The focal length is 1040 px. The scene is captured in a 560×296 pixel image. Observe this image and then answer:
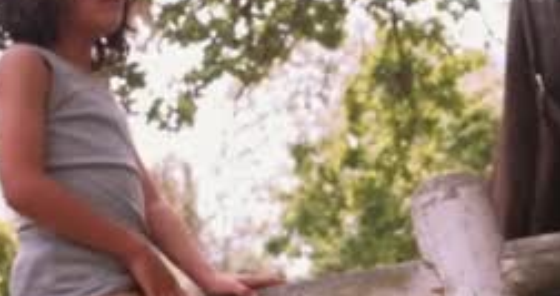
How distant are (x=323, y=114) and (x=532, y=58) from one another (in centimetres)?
950

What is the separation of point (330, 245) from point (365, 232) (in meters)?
5.46

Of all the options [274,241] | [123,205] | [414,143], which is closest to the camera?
[123,205]

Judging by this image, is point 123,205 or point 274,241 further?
point 274,241

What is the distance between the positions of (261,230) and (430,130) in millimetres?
27578

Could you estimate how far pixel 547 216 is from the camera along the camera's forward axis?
8.18ft

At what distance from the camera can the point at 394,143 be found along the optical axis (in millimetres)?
9225

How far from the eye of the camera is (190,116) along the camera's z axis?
7025 millimetres

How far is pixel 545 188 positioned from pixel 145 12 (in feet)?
3.56

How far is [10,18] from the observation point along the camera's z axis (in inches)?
94.8

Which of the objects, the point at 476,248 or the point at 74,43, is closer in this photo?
the point at 476,248

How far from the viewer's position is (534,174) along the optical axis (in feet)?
8.39

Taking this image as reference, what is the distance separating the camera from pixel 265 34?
7.88 metres

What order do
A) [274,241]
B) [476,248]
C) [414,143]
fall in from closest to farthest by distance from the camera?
[476,248]
[414,143]
[274,241]

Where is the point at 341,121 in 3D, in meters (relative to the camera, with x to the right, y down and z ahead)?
(0.68, -0.30, 11.54)

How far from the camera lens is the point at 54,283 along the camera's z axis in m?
2.18

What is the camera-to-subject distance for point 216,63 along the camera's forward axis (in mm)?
7241

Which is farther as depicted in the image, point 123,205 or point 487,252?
point 123,205

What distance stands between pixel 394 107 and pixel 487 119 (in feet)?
37.4

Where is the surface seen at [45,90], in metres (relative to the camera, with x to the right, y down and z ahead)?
(-0.48, -0.12, 2.25)

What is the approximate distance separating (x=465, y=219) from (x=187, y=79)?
524 centimetres

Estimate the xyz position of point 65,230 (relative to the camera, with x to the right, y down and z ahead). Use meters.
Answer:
(-0.43, 0.17, 2.14)

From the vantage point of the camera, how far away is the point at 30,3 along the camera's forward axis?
239cm
